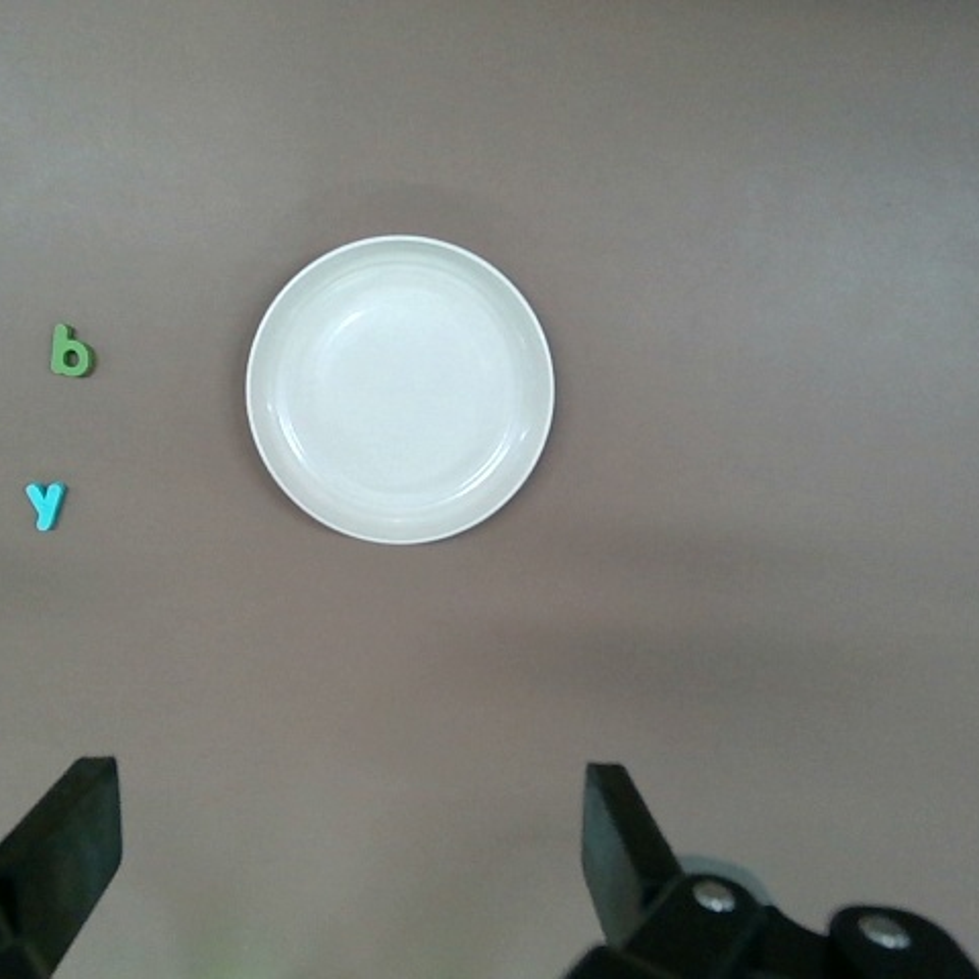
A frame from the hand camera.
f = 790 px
1. Planning a pinch grasp: is the plate @ [398, 366] narrower than the 9 centimeters finger gap?
[A] No
[B] Yes
[A] No
2. What depth does the camera see the plate @ [398, 366] at?
[A] 52.5 centimeters
[B] 36.7 centimeters
[A] 52.5 centimeters
